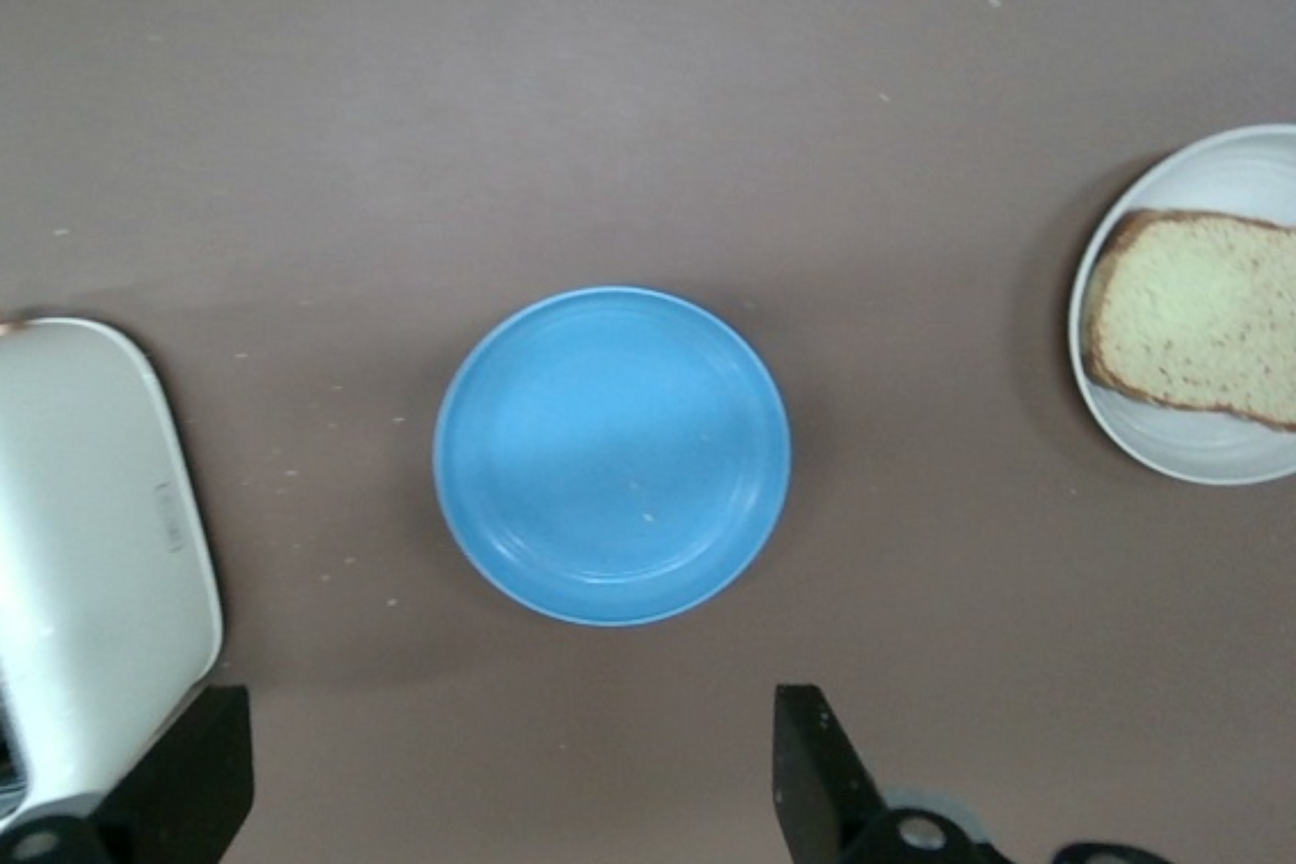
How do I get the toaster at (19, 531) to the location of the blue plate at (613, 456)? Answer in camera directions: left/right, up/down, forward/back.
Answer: Right 0.257 m / up 0.018 m / forward 0.143 m.
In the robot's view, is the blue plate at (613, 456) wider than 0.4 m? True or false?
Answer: False.
